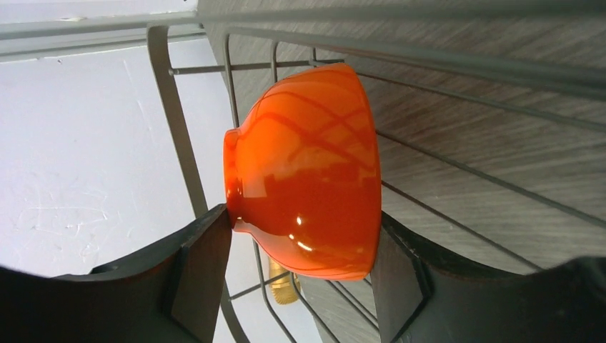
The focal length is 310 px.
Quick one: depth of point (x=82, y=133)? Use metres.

0.389

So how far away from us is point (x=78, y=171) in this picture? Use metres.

0.382

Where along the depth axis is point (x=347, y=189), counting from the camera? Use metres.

0.108

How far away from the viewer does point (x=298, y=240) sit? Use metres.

0.113

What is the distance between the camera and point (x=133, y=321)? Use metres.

0.062

